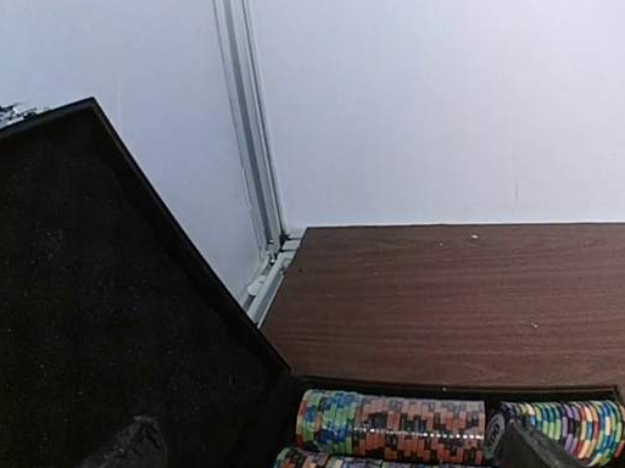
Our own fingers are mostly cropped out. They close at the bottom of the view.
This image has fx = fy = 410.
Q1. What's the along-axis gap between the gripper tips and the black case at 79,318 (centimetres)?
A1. 6.3

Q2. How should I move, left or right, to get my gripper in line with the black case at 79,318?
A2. left

